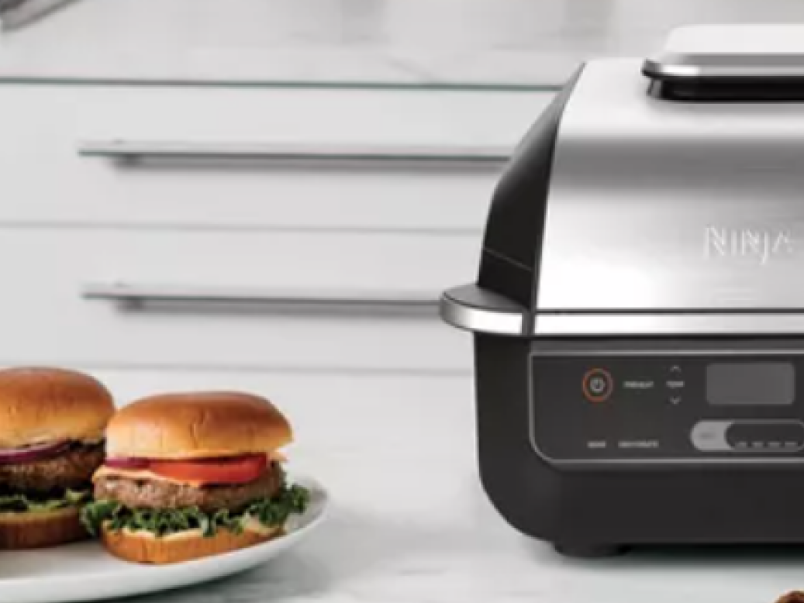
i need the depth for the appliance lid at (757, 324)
roughly 186.4 centimetres
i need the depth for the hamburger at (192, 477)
roughly 190.3 centimetres
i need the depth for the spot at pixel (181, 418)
roughly 190.6 centimetres
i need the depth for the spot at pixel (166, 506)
roughly 188.9 centimetres
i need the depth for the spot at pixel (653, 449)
roughly 188.7 centimetres
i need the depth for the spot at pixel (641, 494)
roughly 189.2 centimetres
